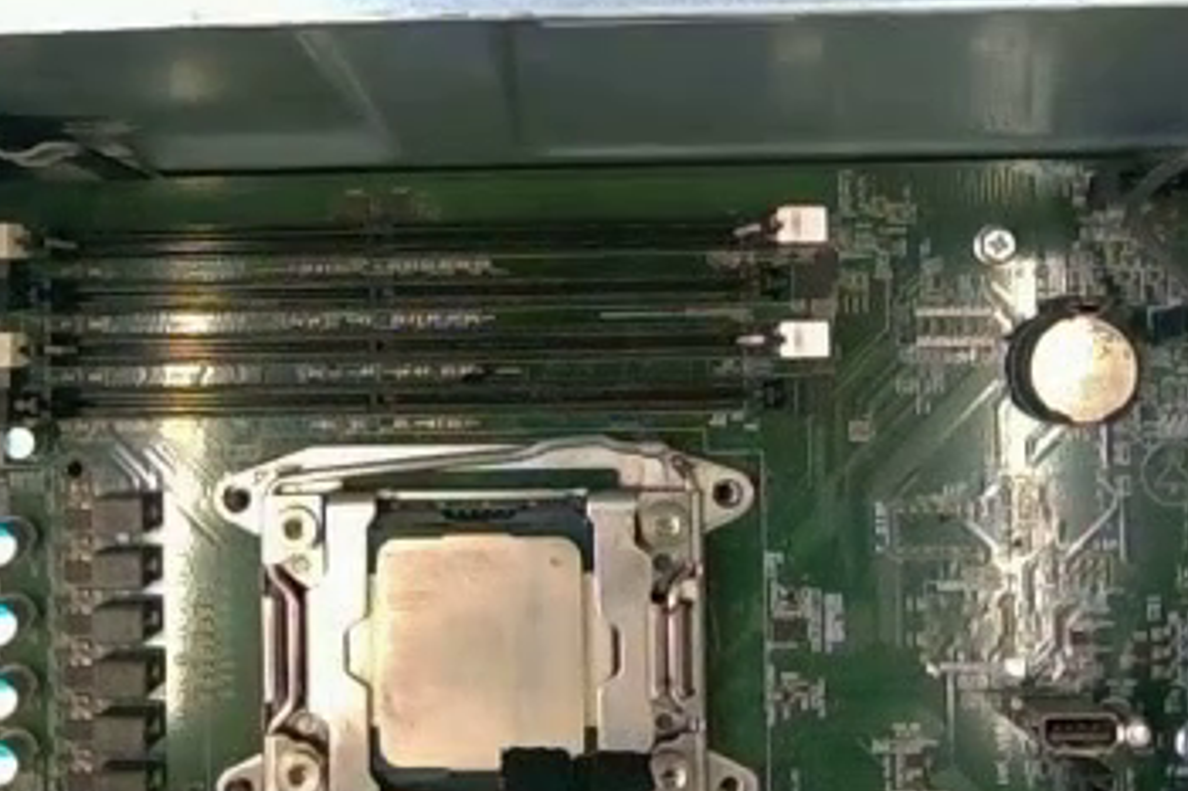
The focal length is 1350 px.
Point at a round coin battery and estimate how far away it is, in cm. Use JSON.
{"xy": [1074, 364], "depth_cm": 25.0}
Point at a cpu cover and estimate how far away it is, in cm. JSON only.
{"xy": [300, 633], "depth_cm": 25.5}
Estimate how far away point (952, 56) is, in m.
0.179
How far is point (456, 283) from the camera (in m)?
0.259
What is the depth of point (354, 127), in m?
0.217
